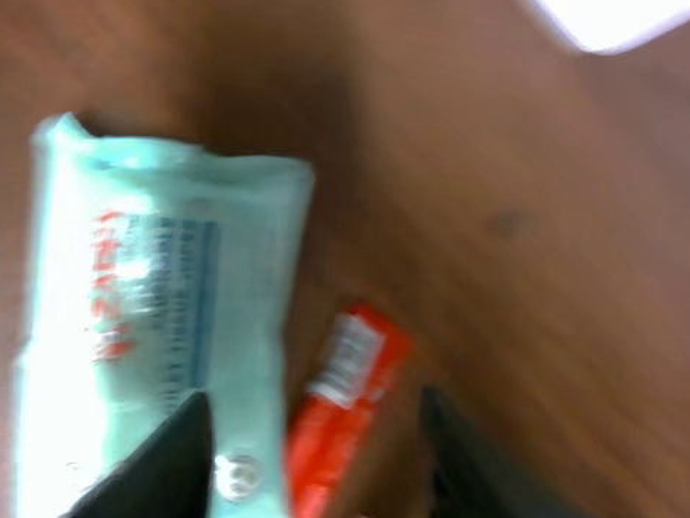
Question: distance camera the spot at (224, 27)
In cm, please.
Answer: 18.2 centimeters

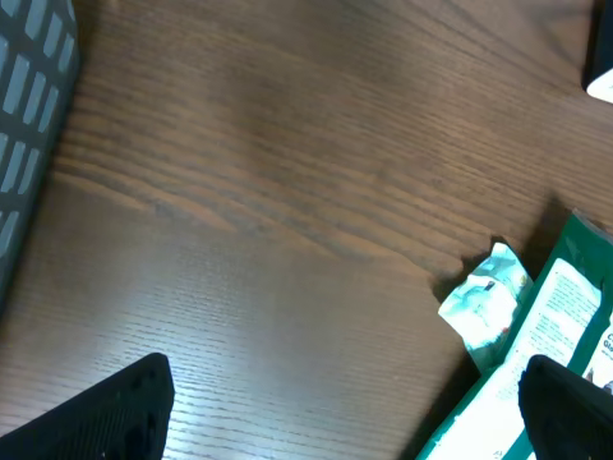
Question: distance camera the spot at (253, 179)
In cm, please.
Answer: 31.2 centimeters

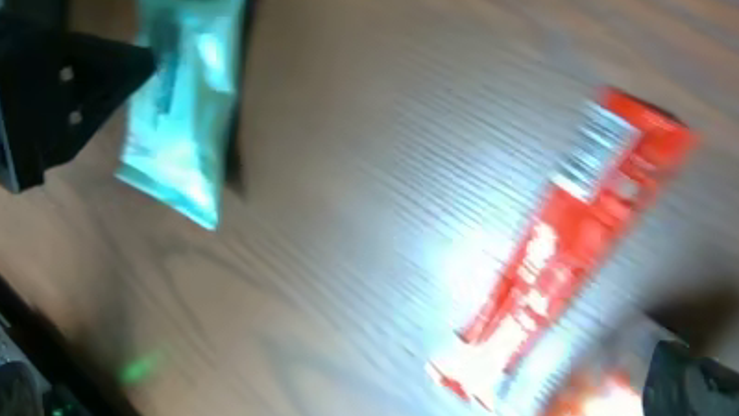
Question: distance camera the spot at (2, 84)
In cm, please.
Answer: 23.2 centimeters

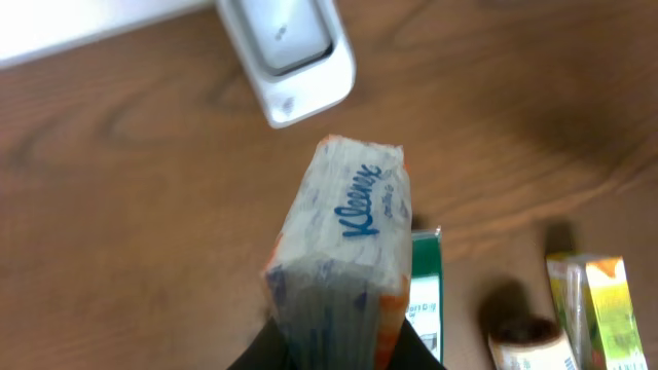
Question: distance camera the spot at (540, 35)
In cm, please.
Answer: 38.3 centimeters

